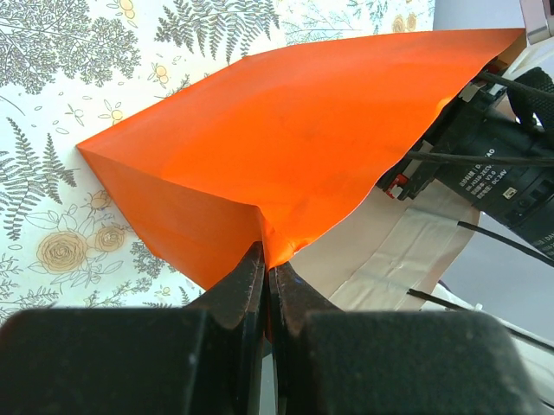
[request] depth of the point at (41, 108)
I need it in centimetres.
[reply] About 27.4cm.
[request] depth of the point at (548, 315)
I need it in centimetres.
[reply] About 62.3cm.
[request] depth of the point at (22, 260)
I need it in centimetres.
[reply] About 28.8cm.
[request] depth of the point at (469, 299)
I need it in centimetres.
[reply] About 72.9cm.
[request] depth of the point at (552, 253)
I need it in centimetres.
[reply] About 20.2cm.
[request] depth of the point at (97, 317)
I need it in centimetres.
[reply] About 3.2cm.
